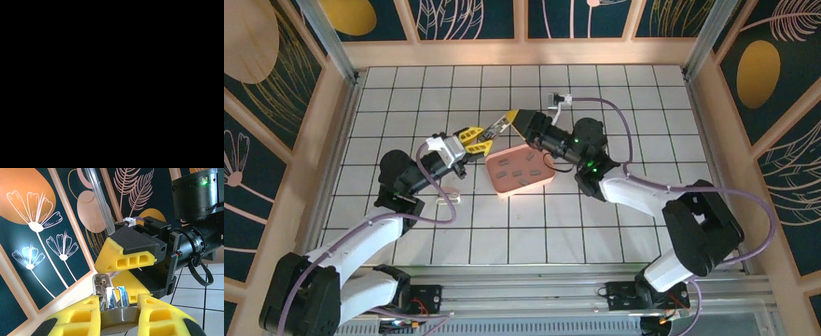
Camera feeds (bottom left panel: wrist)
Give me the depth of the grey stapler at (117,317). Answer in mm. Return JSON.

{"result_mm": 67}

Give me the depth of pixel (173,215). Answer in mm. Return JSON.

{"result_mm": 696}

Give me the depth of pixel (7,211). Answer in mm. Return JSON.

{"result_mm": 487}

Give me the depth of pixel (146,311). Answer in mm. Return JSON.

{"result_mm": 69}

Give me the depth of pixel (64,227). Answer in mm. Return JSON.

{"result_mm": 656}

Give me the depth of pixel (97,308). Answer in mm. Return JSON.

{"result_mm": 73}

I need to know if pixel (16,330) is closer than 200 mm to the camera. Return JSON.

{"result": false}

